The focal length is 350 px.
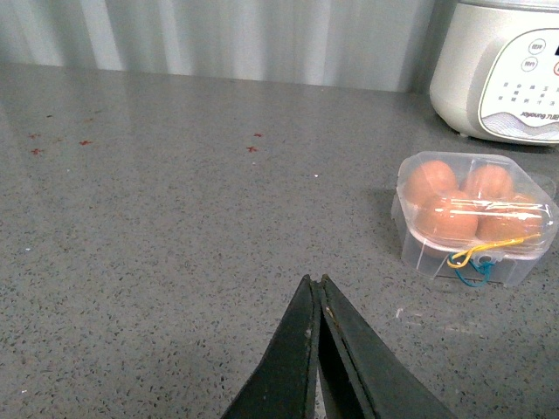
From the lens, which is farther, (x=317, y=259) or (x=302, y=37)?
(x=302, y=37)

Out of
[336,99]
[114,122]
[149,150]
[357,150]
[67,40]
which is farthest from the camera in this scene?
[67,40]

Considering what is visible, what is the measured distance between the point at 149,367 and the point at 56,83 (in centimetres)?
65.3

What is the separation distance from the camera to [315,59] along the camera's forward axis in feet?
2.302

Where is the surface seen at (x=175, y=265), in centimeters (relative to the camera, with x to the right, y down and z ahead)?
(-7.9, 3.8, 26.4)

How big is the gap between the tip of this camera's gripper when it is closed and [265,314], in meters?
0.138

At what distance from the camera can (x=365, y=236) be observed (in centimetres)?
30.5

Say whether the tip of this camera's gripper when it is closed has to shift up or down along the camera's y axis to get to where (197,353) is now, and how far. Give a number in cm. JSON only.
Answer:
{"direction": "down", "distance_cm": 6.1}

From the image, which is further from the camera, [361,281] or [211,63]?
[211,63]

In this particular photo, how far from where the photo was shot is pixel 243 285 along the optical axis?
25.1 centimetres

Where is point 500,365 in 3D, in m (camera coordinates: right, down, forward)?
(0.135, 0.092, 0.210)

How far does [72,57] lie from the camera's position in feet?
2.402

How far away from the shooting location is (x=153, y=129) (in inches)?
18.92

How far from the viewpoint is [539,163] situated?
458 millimetres

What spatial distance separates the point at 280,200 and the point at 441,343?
0.189 m

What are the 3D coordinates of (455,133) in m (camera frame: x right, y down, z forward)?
(0.269, -0.124, 0.528)

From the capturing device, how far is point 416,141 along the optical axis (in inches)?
19.35

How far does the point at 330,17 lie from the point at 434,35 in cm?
20.1

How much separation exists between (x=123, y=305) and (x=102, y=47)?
2.254 ft

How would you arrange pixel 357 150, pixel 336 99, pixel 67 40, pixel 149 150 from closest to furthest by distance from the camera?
pixel 149 150
pixel 357 150
pixel 336 99
pixel 67 40

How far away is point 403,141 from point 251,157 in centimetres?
22.3

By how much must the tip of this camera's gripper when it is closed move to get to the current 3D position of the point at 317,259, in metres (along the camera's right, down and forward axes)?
(0.021, 0.014, 0.176)

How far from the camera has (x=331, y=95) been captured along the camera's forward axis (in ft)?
2.191

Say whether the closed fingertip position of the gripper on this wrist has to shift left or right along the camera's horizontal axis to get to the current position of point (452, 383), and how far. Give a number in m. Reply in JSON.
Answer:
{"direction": "right", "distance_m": 0.091}

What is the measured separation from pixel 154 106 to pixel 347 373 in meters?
0.579

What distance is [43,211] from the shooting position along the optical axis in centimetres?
31.1

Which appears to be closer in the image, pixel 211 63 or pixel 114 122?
pixel 114 122
